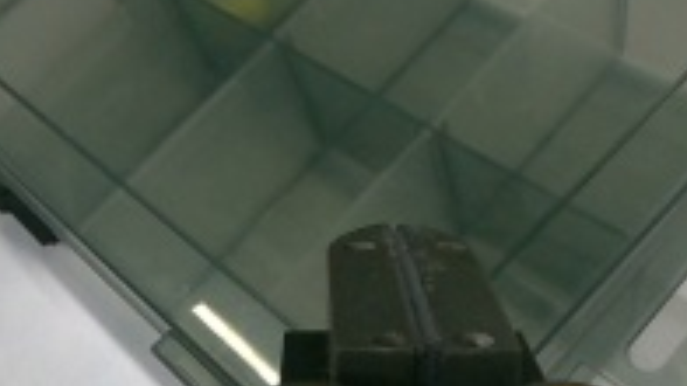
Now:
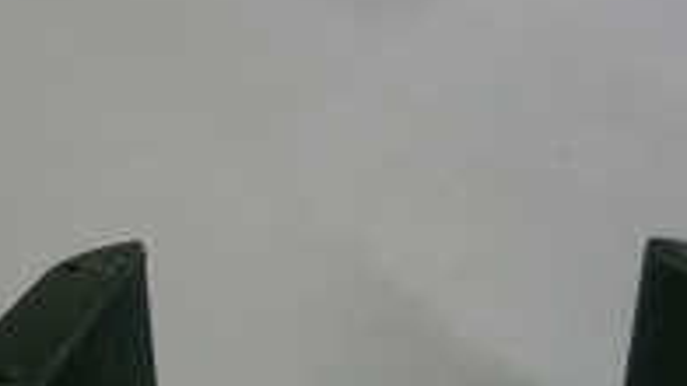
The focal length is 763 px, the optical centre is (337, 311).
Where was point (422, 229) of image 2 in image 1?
out of view
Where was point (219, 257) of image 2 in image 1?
out of view
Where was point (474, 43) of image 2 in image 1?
out of view
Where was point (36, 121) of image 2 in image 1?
out of view
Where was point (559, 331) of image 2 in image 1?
out of view
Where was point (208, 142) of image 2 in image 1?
out of view
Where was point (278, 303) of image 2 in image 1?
out of view
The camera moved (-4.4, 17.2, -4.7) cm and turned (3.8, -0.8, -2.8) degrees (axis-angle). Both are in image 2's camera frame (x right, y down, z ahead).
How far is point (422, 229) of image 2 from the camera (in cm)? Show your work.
In image 1: out of view, so can't triangulate
Estimated depth ≈ 15.9 cm
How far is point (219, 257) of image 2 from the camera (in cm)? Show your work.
In image 1: out of view, so can't triangulate
Estimated depth ≈ 17.0 cm
